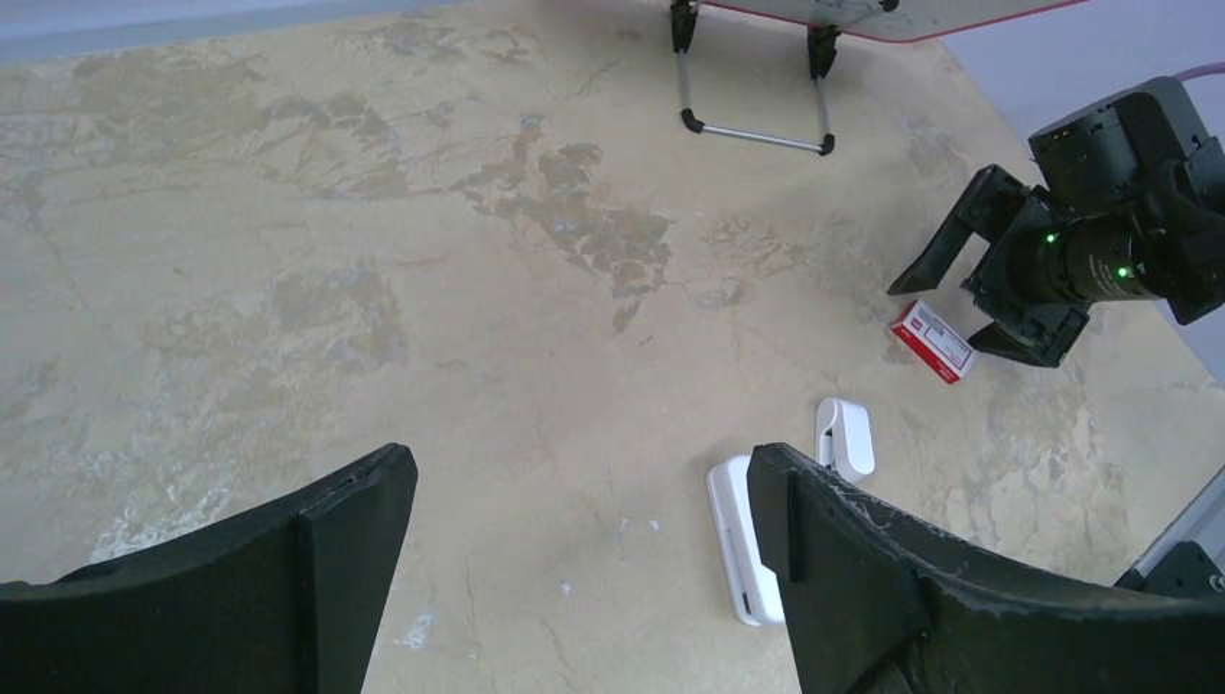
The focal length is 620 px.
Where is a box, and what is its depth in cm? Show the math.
Location: (920, 328)
Edges: (902, 311), (967, 373)
Size in pixels = sqrt((967 - 902)**2 + (373 - 311)**2) = 90 px
Actual size ~ 7.6 cm
Distance = focal length * actual size / size in pixels = 620 * 7.6 / 90 = 52.4 cm
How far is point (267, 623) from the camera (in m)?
0.085
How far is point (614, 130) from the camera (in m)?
0.537
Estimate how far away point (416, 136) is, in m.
0.477
